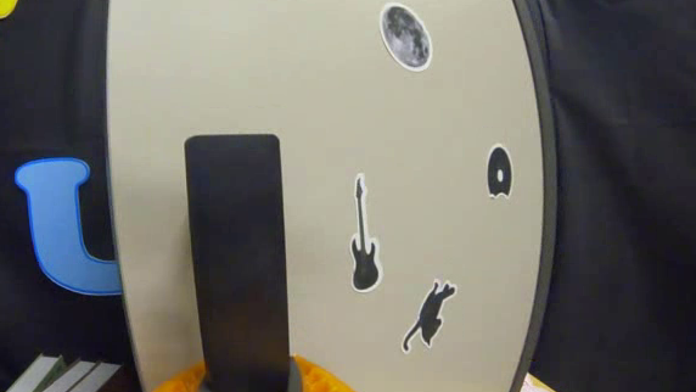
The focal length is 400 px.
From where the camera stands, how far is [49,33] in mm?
506

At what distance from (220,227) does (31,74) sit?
693mm

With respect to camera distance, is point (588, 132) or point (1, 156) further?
point (588, 132)

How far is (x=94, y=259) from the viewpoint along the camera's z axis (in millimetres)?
572

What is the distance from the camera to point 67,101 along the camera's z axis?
53.5cm

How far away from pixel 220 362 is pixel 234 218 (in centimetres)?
5.1

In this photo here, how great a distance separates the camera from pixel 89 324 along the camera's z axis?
0.573m

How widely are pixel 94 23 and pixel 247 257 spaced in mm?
698

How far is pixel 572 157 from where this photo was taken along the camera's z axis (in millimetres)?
973

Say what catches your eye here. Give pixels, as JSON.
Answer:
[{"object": "cabinet door", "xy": [321, 140]}]

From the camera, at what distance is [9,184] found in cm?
50.6

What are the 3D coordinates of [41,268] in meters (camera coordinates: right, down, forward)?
(-0.526, 0.152, 0.538)

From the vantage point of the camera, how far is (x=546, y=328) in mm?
1012

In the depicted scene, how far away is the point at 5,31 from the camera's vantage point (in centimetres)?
46.7

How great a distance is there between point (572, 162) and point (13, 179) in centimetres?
128.4

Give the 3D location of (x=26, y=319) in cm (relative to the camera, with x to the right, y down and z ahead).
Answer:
(-57.7, 27.4, 52.6)

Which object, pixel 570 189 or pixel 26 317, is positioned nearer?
pixel 26 317
